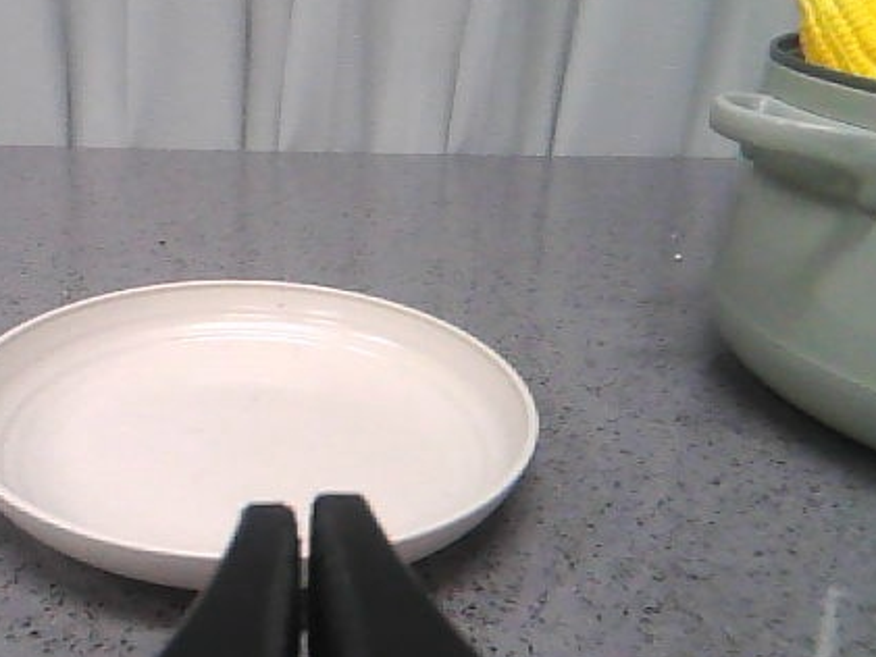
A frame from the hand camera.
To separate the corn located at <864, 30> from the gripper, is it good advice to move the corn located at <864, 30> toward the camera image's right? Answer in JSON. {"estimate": "yes"}
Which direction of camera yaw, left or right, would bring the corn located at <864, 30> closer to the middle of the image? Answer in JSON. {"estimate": "right"}
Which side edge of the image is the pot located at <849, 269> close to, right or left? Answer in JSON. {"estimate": "right"}
